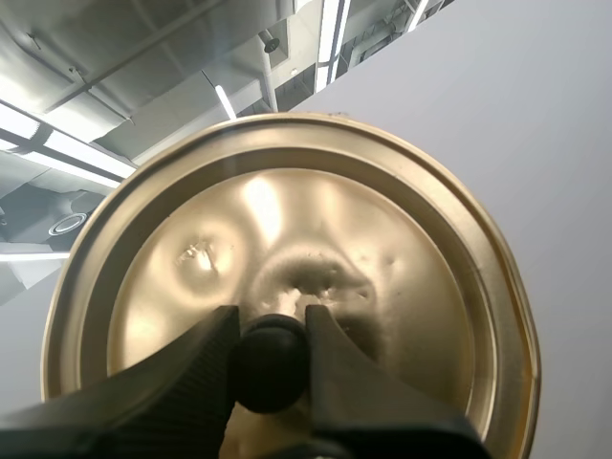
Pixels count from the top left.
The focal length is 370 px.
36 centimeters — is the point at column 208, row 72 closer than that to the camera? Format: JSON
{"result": false}
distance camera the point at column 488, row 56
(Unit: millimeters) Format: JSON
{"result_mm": 444}
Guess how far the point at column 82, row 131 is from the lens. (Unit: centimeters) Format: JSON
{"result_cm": 72.5}
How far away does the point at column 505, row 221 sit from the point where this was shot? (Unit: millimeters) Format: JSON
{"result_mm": 439}
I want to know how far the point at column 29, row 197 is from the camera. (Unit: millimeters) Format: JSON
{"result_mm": 1105}
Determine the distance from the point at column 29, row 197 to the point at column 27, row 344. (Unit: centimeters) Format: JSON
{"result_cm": 96.2}
